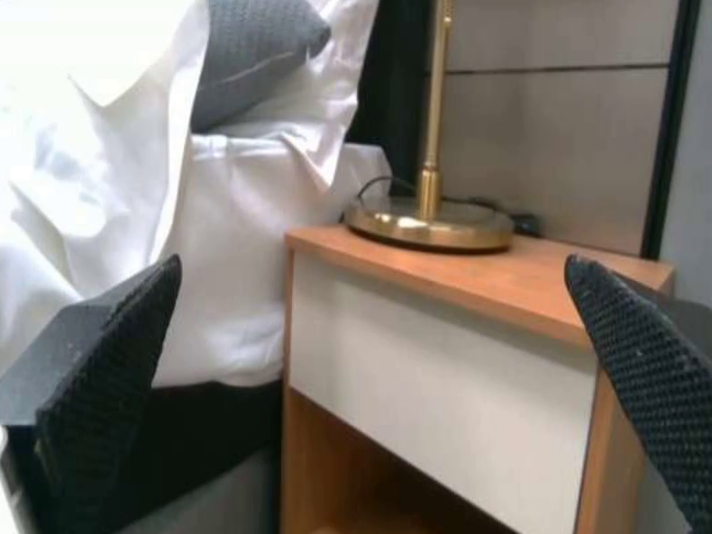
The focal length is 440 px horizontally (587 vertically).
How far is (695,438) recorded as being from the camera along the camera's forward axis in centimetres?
8.1

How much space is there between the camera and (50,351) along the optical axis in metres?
0.08

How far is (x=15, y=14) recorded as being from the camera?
31.3cm

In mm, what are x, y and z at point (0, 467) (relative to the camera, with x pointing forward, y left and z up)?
(63, 54, -23)

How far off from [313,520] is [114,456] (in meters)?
0.70

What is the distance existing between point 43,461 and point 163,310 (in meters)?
0.04

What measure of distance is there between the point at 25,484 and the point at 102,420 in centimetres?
1.5

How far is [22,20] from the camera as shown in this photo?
0.31 meters

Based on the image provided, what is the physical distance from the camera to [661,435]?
0.292 feet

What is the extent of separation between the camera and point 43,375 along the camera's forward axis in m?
0.07

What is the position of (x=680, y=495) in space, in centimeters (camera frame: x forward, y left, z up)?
(8.4, -6.1, -3.2)

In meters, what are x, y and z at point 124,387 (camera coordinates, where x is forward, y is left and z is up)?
(0.089, 0.049, -0.019)

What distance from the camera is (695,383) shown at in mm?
81

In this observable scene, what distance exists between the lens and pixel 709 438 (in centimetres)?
7.8

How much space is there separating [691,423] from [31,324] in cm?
32.3

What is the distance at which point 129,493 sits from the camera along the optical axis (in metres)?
0.50
